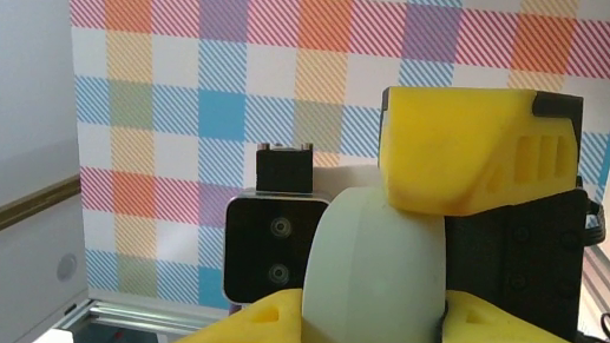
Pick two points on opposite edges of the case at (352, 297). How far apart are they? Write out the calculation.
Actual span ≈ 2.6 cm
Endpoints: (302, 297), (445, 297)
Apparent span = 445 - 302 = 143 px
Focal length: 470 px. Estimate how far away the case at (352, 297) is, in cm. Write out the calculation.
Depth = focal length · actual span / apparent span = 470 · 2.6 / 143 = 8.5 cm
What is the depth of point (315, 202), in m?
0.172
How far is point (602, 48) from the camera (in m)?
0.719
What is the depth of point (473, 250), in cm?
15.9
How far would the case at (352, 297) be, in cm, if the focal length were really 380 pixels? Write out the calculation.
Depth = focal length · actual span / apparent span = 380 · 2.6 / 143 = 6.9 cm
